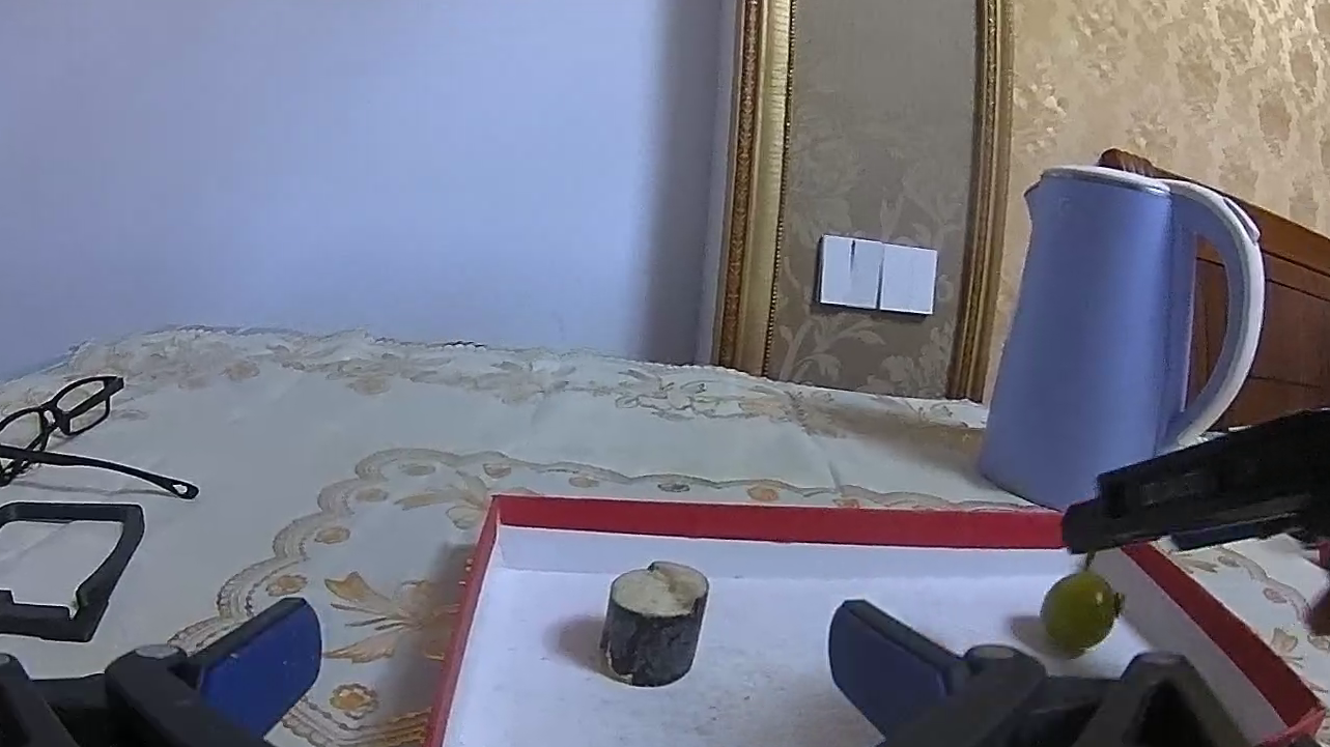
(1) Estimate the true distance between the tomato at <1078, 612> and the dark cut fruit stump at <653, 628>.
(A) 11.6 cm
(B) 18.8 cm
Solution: B
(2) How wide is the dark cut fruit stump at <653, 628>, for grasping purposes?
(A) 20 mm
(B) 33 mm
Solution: B
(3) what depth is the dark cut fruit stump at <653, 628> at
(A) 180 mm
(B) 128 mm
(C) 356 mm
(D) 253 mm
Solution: D
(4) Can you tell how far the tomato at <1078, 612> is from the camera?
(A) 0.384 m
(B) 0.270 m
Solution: B
